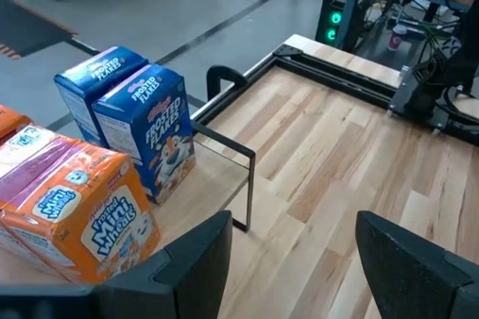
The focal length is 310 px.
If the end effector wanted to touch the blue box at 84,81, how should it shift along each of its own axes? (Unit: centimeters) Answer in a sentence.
Move the gripper 16.9 cm to the left, 4.0 cm up and 17.3 cm forward.
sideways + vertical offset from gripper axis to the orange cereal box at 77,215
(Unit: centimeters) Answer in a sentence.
The gripper should go 12.9 cm to the left and 3.4 cm down.
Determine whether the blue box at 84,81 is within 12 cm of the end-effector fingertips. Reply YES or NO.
NO
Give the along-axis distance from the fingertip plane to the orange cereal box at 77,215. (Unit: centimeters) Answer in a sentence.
The approach depth from the fingertips to the orange cereal box at 77,215 is about 7.0 cm.
